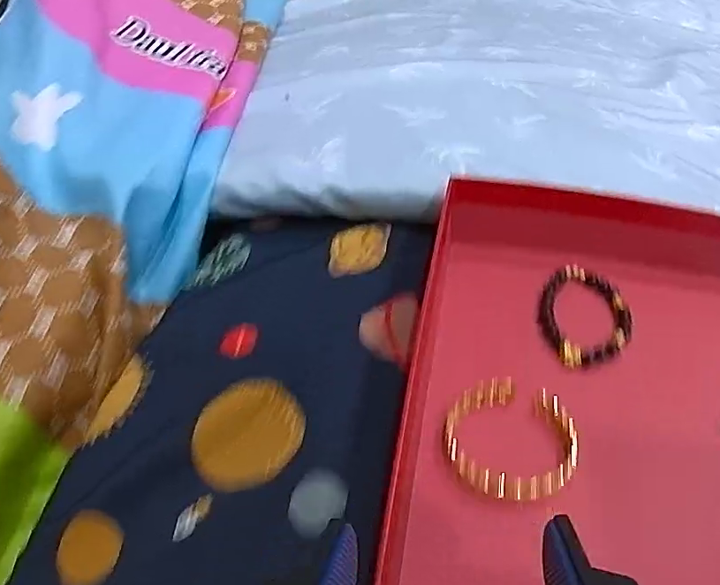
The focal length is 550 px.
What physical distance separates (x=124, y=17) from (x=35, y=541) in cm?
42.1

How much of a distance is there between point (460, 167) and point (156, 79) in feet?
0.837

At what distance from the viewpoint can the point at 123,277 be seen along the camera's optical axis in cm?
29.9

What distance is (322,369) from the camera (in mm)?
270

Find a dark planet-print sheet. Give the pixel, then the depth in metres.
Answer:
(235, 522), 0.211 metres

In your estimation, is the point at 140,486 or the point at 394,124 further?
the point at 394,124

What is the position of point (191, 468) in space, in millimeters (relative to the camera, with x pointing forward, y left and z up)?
(233, 80, -78)

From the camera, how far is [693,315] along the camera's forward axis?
0.276 m

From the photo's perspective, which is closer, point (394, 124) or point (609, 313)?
point (609, 313)

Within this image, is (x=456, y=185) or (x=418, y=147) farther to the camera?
(x=418, y=147)

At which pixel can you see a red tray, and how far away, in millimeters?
(659,566), 173 millimeters

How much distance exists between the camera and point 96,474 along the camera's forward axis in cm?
23.6

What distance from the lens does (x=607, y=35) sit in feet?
2.045

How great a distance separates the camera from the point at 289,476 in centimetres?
22.6

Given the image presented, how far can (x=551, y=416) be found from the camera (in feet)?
0.761

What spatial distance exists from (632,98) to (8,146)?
0.510 metres

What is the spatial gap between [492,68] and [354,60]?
0.132 metres

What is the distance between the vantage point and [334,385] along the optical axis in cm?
26.1

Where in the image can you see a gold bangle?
(511, 443)

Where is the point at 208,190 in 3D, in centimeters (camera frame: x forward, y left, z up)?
(35.4, 10.3, 7.1)

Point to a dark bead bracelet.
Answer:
(584,328)
